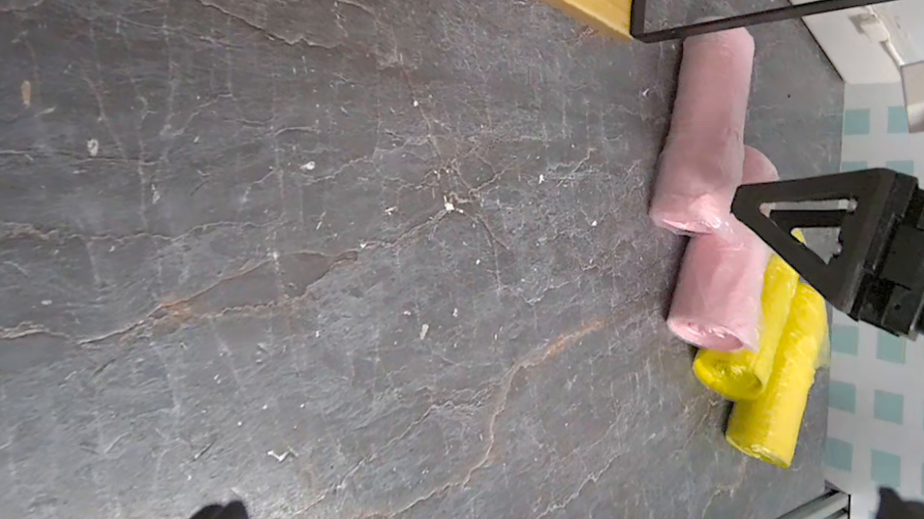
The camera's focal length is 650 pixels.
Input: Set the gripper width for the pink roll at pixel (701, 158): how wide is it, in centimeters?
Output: 4.7cm
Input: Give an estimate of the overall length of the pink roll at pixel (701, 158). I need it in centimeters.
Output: 13.1cm
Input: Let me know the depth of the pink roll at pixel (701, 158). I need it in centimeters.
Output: 40.8cm
